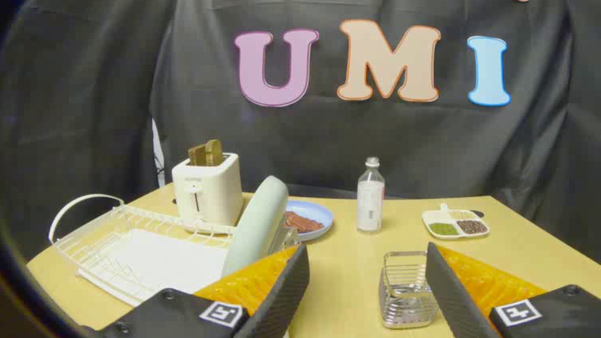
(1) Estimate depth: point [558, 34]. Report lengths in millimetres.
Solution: Roughly 535 millimetres
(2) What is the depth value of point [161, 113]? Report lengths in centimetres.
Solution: Roughly 99.0 centimetres
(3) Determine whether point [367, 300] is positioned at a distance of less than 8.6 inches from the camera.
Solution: No
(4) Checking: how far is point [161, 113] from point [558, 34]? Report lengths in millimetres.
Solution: Roughly 1739 millimetres
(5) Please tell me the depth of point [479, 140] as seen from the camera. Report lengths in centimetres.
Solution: Roughly 79.3 centimetres
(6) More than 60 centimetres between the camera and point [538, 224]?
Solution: Yes
